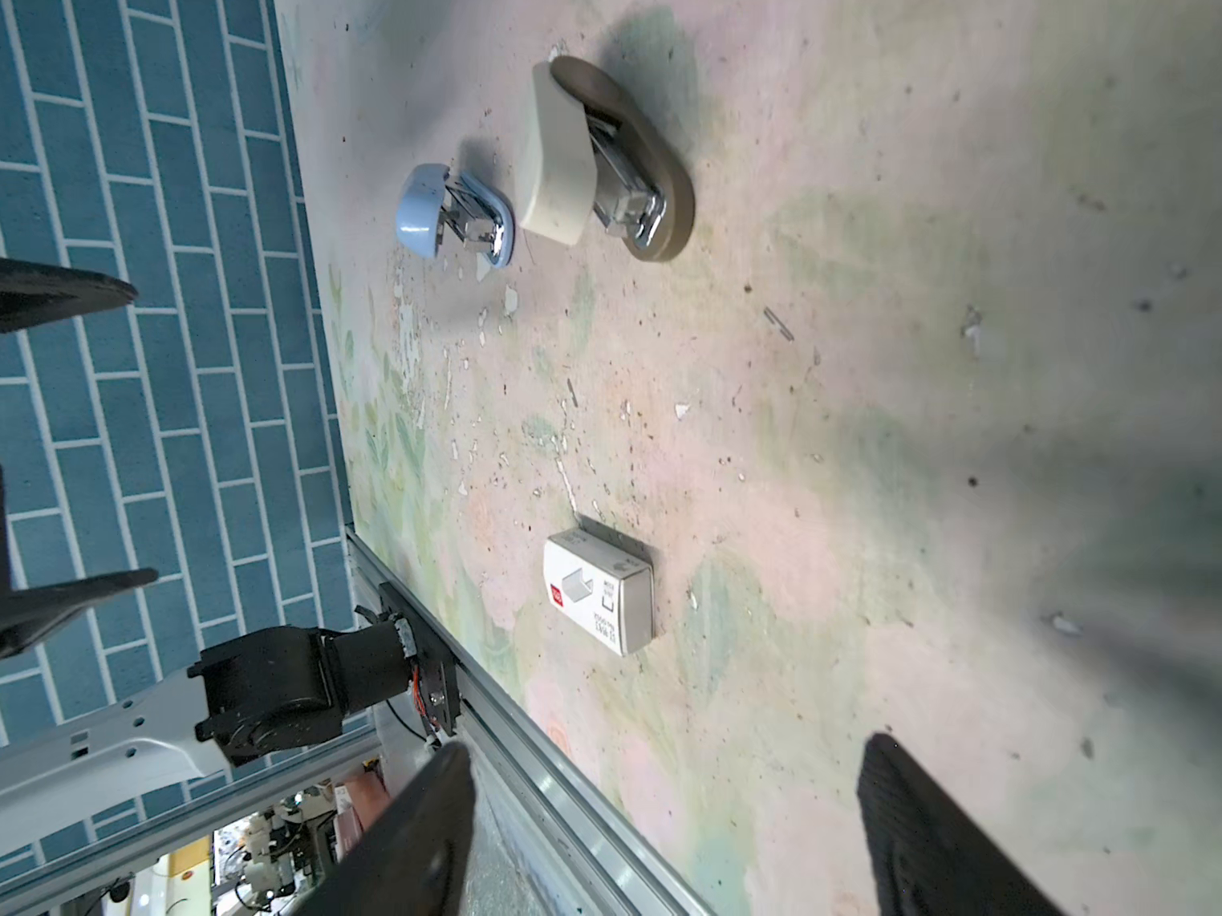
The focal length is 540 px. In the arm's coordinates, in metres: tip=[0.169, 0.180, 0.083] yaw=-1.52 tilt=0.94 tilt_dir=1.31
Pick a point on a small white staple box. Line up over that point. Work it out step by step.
Small white staple box: at (598, 590)
Going straight down, the gripper lands at: (878, 631)
Error right in the image ≈ -0.102 m
Error up in the image ≈ -0.023 m (as if seen from straight overhead; perspective puts the point's pixel above the landing spot)
Image right, in the arm's axes = (cos(yaw), sin(yaw)) = (cos(-1.52), sin(-1.52)) = (0.051, -0.999)
Image up, in the arm's axes = (-sin(yaw), cos(yaw)) = (0.999, 0.051)
Move = error right × image right + error up × image up = -0.102 × (0.051, -0.999) + (-0.023) × (0.999, 0.051) = (-0.028, 0.101) m
New position = tip + move = (0.169, 0.180) + (-0.028, 0.101) = (0.141, 0.281) m
Length of the move = √((-0.028)² + 0.101²) = 0.105 m
Already lined up (within 0.02 m)? 0.105 ≥ 0.02, so no
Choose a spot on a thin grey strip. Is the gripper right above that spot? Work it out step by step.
Thin grey strip: at (778, 324)
Going straight down, the gripper lands at: (878, 631)
Error right in the image ≈ -0.033 m
Error up in the image ≈ 0.070 m
Image right, in the arm's axes = (cos(yaw), sin(yaw)) = (cos(-1.52), sin(-1.52)) = (0.051, -0.999)
Image up, in the arm's axes = (-sin(yaw), cos(yaw)) = (0.999, 0.051)
Move = error right × image right + error up × image up = -0.033 × (0.051, -0.999) + 0.070 × (0.999, 0.051) = (0.068, 0.037) m
New position = tip + move = (0.169, 0.180) + (0.068, 0.037) = (0.237, 0.217) m
Length of the move = √(0.068² + 0.037²) = 0.077 m
Lined up (within 0.02 m)? 0.077 ≥ 0.02, so no
